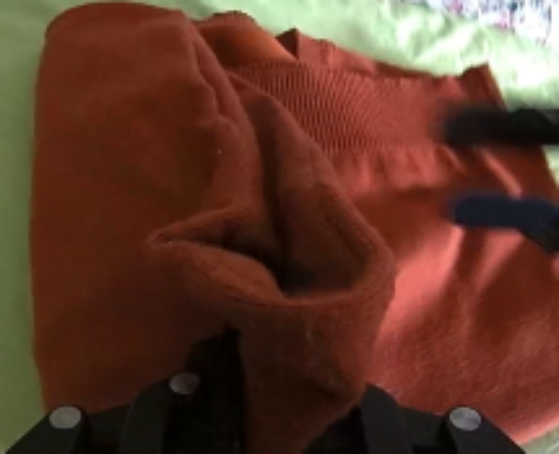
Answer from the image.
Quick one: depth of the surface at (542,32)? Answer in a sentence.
From the viewpoint of this photo, the surface at (542,32) is 14.7 inches away.
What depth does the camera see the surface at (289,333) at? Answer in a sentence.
The image puts the surface at (289,333) at a depth of 2.9 inches.
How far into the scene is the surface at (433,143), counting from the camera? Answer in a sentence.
The range from the camera to the surface at (433,143) is 10.4 inches.
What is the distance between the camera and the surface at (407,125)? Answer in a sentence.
The image puts the surface at (407,125) at a depth of 10.3 inches.
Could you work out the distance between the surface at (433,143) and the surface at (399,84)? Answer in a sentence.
The surface at (399,84) lies at a distance from the surface at (433,143) of about 2.1 inches.
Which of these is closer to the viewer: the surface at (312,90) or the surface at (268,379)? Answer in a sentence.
Comparing the surface at (312,90) with the surface at (268,379), the nearer to the camera is the surface at (268,379).
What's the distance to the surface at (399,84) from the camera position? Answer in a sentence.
The z-distance from the camera to the surface at (399,84) is 10.8 inches.
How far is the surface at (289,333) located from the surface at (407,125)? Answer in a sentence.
The distance of the surface at (289,333) from the surface at (407,125) is about 9.0 inches.
